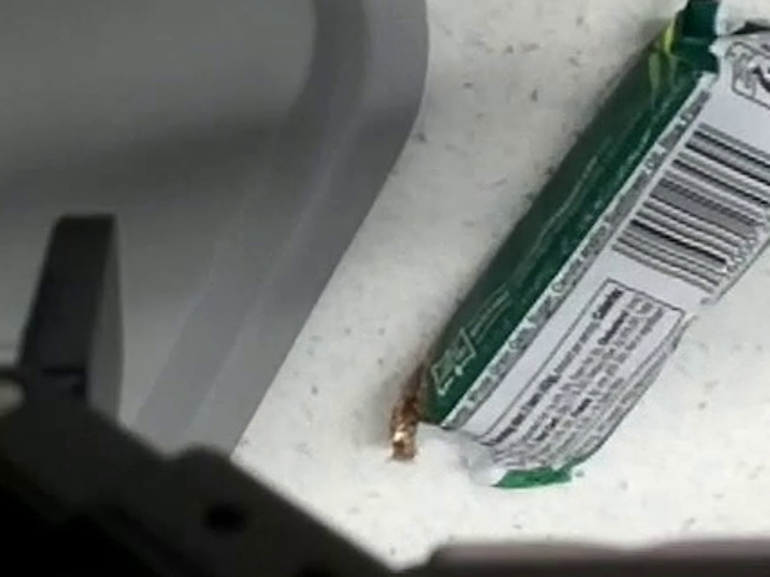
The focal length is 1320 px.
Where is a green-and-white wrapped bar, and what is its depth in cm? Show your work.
Location: (630, 255)
Endpoints: (552, 172), (707, 304)
Size in the image = sqrt((707 - 552)^2 + (304 - 172)^2) = 204 px
True size: about 4.1 cm
Depth = focal length * true size / size in the image = 1320 * 4.1 / 204 = 26.5 cm
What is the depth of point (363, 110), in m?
0.254
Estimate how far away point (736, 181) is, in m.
0.256
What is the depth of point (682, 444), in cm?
32.5
